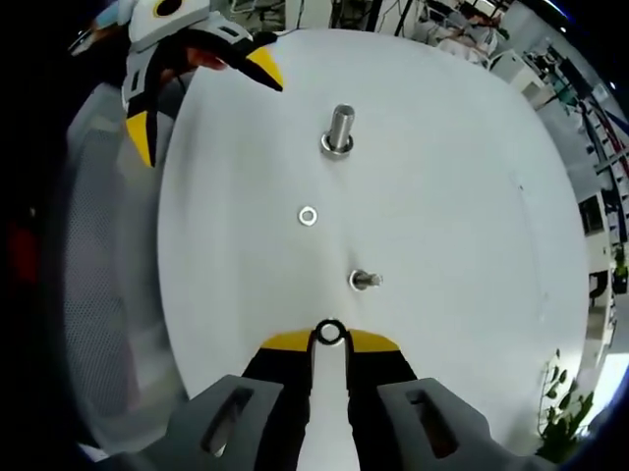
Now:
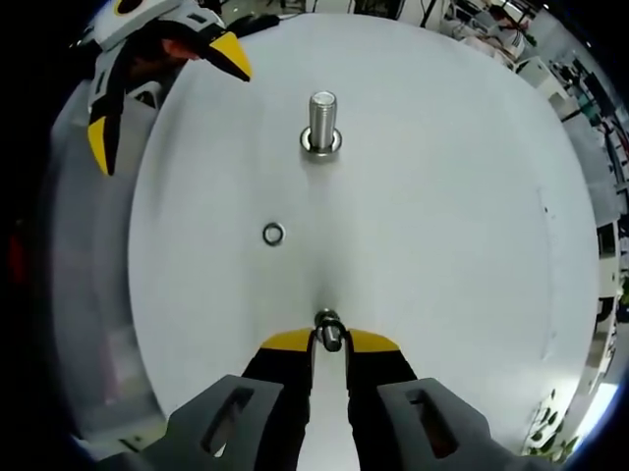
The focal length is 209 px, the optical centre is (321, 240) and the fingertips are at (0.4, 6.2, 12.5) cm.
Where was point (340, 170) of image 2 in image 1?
[352, 168]
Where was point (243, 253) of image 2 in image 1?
[271, 245]
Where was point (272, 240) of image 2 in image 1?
[306, 222]
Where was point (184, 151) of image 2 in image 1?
[211, 151]
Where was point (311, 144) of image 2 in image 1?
[329, 145]
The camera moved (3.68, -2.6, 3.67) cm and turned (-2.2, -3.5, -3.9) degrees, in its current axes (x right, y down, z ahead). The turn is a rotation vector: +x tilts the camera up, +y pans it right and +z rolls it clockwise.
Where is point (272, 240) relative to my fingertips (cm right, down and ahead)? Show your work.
Same point in image 1: (306, 222)
Lens distortion: small
With the camera's turn undone = (306, 222) rotated by (2.2, 3.5, 3.9) degrees = (320, 213)
Parallax in x = 320 - 272 = 48 px
Pixels from centre = 320 - 321 = -1 px
Depth = (focal length * move right - pixels from centre * move ahead) / parallax = (209 * 3.68 - (-1) * 3.67) / 48 = (769.12 - (-3.67)) / 48 = 772.79 / 48 = 16.1 cm
Right of the camera = (x - centre x) * depth / focal length = (272 - 321) * 16.1 / 209 = -3.8 cm
Down from the camera = (y - centre y) * depth / focal length = (240 - 240) * 16.1 / 209 = 0.0 cm
Offset = (right, down, depth) - fingertips = (-3.8, 0.0, 16.1) - (0.4, 6.2, 12.5) = (-4.2, -6.2, 3.6) cm
Between the fingers? no
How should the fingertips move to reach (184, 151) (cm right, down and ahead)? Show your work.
Same point in image 1: (211, 151)
Lens distortion: too large to triangulate
Depth ≈ 17.9 cm
Right of the camera ≈ -15.2 cm
Down from the camera ≈ -9.8 cm
Offset = (right, down, depth) - fingertips = (-15.2, -9.8, 17.9) - (0.4, 6.2, 12.5) = (-15.6, -16.0, 5.4) cm
Between the fingers? no
